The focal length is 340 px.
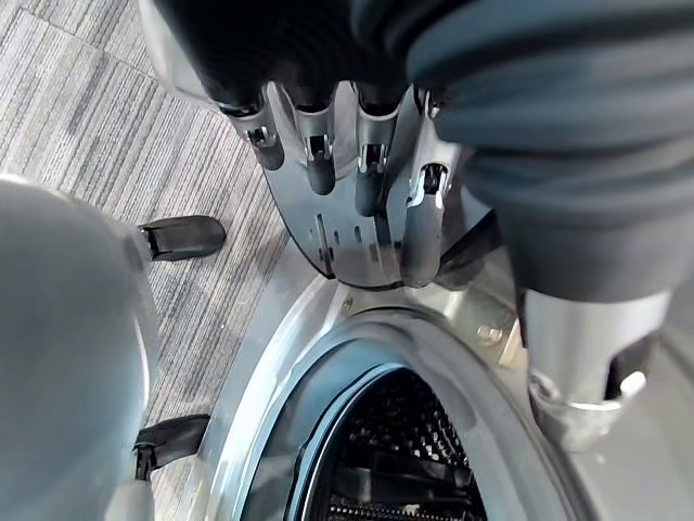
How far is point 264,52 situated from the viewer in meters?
0.070

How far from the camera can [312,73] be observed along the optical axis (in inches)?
2.95

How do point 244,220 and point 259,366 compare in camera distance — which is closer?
point 259,366

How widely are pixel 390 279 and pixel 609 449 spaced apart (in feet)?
0.418

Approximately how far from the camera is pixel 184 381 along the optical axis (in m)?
0.594

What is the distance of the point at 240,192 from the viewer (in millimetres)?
603

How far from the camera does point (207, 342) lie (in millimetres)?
601

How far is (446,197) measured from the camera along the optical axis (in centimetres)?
16.2

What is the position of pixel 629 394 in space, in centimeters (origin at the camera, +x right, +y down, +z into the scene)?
(6.0, 2.5, 7.4)

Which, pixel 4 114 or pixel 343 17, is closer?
pixel 343 17

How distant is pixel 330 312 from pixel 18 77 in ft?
1.945

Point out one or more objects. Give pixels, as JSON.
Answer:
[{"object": "dark drum", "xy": [401, 460]}]

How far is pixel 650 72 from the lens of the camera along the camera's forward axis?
0.043 metres

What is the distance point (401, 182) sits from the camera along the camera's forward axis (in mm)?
178

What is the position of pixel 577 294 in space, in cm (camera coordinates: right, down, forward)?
(4.2, 0.3, 6.5)

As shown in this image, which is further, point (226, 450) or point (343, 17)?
point (226, 450)

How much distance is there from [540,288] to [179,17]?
3.49 inches

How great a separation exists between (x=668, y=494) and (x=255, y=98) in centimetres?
16.3
